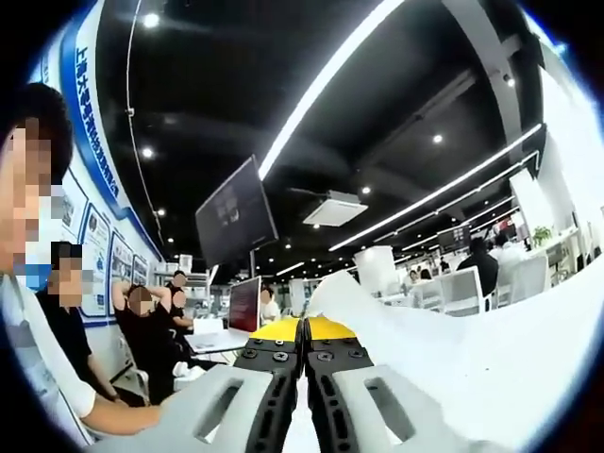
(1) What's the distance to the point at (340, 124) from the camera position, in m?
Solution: Roughly 2.22 meters
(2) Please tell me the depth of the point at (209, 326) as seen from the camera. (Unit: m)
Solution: Roughly 1.58 meters
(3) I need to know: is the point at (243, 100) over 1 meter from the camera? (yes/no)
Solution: Yes
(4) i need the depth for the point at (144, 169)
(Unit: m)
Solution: Roughly 2.26 meters
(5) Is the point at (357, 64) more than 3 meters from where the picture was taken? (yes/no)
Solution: No
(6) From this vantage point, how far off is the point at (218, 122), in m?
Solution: Roughly 1.97 meters
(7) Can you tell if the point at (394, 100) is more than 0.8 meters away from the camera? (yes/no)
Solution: Yes
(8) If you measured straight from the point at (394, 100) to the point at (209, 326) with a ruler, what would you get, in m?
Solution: Roughly 3.19 meters
